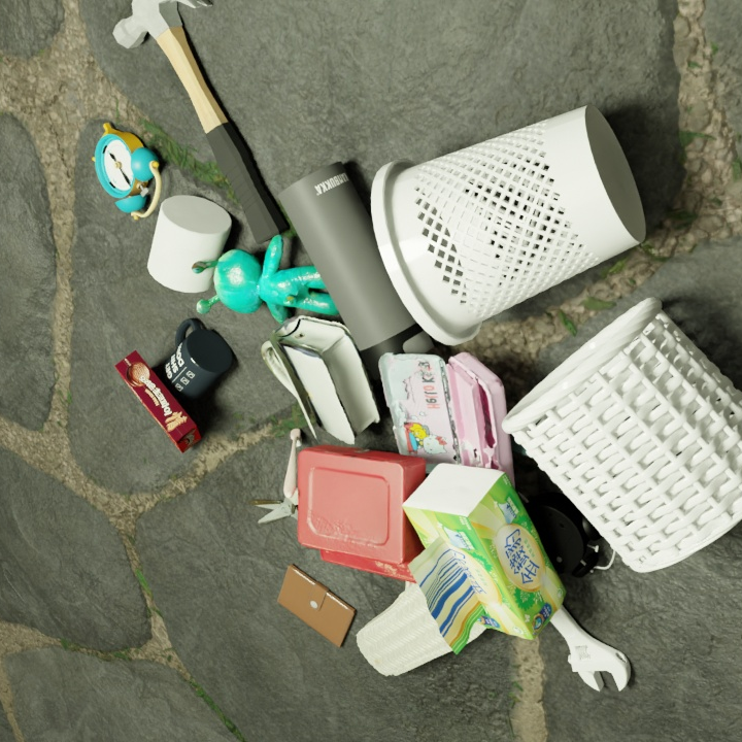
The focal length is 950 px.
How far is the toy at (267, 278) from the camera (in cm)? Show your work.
Edges: (196, 304), (325, 286)
Actual size ≈ 16.3 cm
Apparent size = √((325 - 196)² + (304 - 286)²) = 130 px
Depth = focal length × actual size / apparent size = 950 × 16.3 / 130 = 119.1 cm
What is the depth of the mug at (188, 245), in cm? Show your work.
Edges: (201, 197), (174, 290)
Actual size ≈ 12.7 cm
Apparent size = √((201 - 174)² + (290 - 197)²) = 97 px
Depth = focal length × actual size / apparent size = 950 × 12.7 / 97 = 124.4 cm
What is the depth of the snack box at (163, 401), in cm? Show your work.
Edges: (124, 357), (194, 445)
Actual size ≈ 16.0 cm
Apparent size = √((194 - 124)² + (445 - 357)²) = 112 px
Depth = focal length × actual size / apparent size = 950 × 16.0 / 112 = 135.7 cm
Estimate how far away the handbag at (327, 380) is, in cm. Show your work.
Edges: (287, 320), (363, 431)
Actual size ≈ 16.9 cm
Apparent size = √((363 - 287)² + (431 - 320)²) = 135 px
Depth = focal length × actual size / apparent size = 950 × 16.9 / 135 = 118.9 cm
